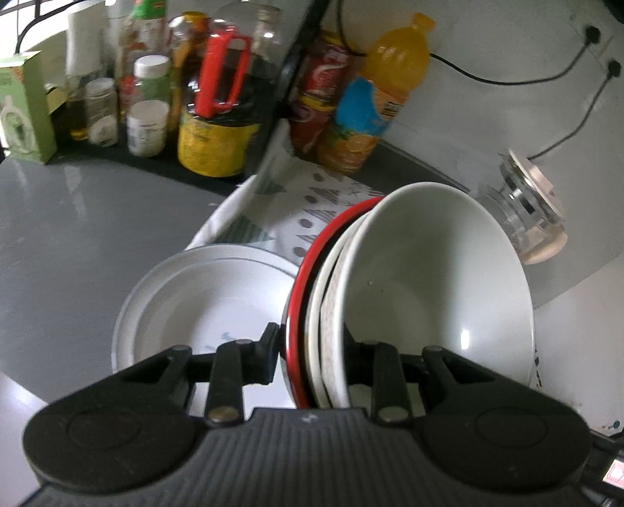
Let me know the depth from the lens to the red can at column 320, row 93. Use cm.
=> 37.2 centimeters
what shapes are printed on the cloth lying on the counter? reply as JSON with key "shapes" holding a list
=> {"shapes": ["triangles", "dots"]}
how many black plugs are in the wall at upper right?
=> two
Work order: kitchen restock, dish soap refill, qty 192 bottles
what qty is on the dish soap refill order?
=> 192 bottles
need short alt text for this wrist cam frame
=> A black gripper at a stack of bowls on a grey kitchen counter, with bottles and jars behind.
